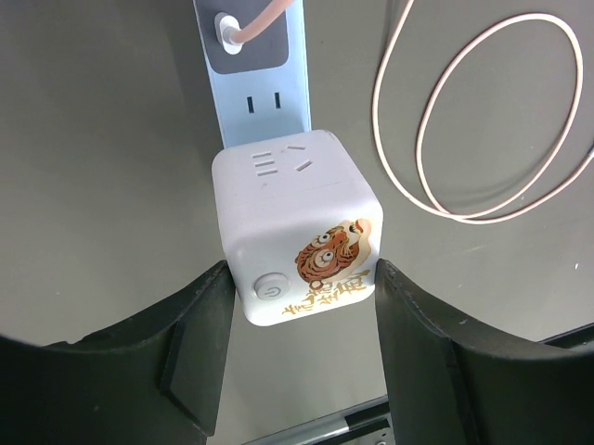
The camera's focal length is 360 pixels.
What is the Euclidean distance between the surface at (236, 170) and the surface at (62, 58) in cm?
9.7
Where in the image do you see the pale blue power strip, and how far from the camera (in cm)? Don't guess: give "skip" if it isn't shown.
(264, 102), 16.7 cm
How far off is the surface at (32, 222) from whoever took this picture in cm?
19.4
